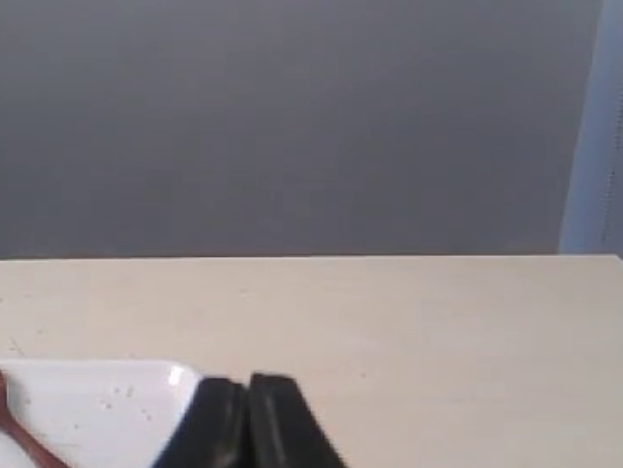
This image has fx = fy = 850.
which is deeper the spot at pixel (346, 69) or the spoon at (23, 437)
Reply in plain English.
The spot at pixel (346, 69), it's more distant.
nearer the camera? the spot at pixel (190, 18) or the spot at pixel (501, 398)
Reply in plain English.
the spot at pixel (501, 398)
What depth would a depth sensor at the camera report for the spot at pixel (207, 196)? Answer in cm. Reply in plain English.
About 84.7 centimetres from the camera.
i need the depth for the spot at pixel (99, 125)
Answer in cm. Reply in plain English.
Close to 80.8 centimetres.
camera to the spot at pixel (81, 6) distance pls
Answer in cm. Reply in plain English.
That's 76.6 centimetres.
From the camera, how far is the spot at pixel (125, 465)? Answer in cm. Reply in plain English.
Roughly 46.7 centimetres.
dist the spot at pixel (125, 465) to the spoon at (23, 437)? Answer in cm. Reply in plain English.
Around 5.9 centimetres.
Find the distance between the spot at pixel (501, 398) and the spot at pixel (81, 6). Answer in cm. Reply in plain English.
About 50.3 centimetres apart.
